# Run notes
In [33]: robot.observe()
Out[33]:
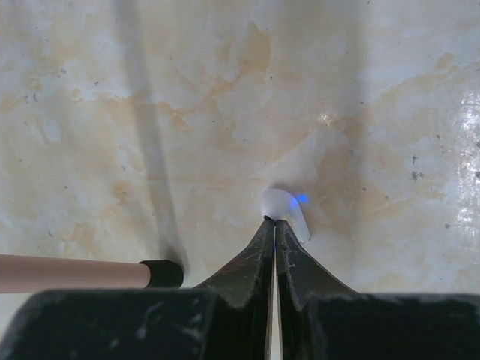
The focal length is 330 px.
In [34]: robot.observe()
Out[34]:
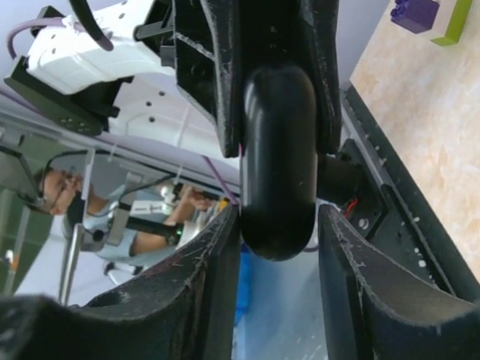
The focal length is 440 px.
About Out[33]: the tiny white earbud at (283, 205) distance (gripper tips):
15 mm.
